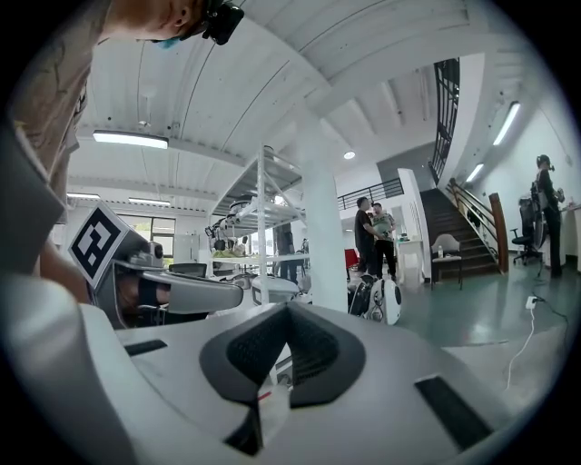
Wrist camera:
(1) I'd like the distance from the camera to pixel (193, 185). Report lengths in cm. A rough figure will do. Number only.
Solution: 281
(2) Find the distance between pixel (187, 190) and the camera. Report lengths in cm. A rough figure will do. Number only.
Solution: 293
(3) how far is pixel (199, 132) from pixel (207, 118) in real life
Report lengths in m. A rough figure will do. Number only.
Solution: 0.28
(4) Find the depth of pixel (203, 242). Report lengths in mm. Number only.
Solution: 4310
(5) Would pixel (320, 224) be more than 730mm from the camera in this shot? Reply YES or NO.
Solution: YES
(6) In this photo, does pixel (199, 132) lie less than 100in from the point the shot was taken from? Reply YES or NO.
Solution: YES
